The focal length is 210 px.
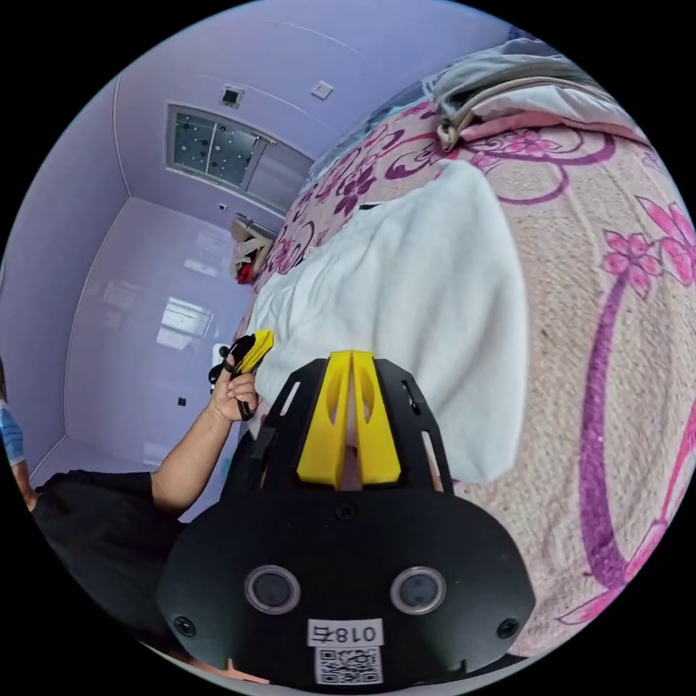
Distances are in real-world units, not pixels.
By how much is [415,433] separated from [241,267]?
2.805 metres

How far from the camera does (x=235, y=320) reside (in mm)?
2499

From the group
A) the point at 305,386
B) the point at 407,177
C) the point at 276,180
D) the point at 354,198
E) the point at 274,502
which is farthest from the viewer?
the point at 276,180

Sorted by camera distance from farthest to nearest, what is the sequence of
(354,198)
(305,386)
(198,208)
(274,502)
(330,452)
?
(198,208) > (354,198) > (305,386) > (330,452) > (274,502)

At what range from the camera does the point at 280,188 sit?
61.45 inches

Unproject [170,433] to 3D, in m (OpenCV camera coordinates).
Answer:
(-2.324, 1.030, 1.990)

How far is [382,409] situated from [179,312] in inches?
118.17

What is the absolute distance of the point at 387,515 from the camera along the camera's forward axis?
4.3cm

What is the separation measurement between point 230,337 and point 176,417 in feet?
4.271

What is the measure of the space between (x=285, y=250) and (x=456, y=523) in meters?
0.852

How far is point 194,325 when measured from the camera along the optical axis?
87.17 inches

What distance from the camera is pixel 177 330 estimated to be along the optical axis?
2.092 metres

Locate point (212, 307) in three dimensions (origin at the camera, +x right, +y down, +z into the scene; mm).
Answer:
(-1761, -628, 2332)

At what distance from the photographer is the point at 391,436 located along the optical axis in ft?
0.234

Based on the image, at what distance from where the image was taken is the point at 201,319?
7.414ft

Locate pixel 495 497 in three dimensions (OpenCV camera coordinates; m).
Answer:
(0.089, 0.085, 0.085)

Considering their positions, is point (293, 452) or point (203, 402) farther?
point (203, 402)

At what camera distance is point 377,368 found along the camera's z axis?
4.13 inches

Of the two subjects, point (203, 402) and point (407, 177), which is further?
point (203, 402)

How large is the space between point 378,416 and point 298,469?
36 millimetres

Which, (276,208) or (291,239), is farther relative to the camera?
(276,208)

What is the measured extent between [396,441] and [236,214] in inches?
114.82

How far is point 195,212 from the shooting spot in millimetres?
1930
